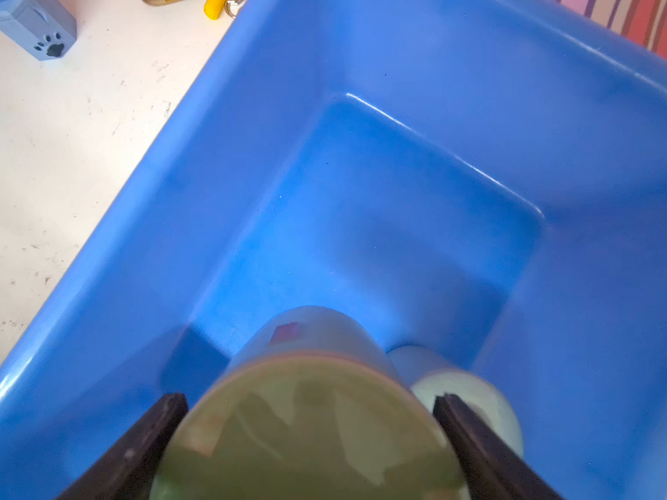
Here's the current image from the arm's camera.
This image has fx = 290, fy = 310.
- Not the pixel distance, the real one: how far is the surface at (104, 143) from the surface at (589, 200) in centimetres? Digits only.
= 43.1
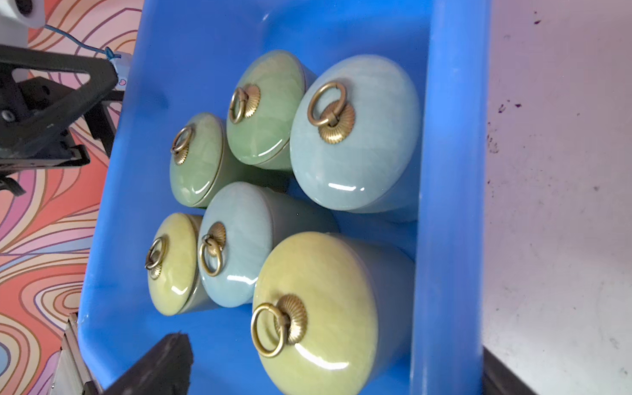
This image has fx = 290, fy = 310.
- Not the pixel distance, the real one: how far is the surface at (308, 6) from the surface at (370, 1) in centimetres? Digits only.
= 8.2
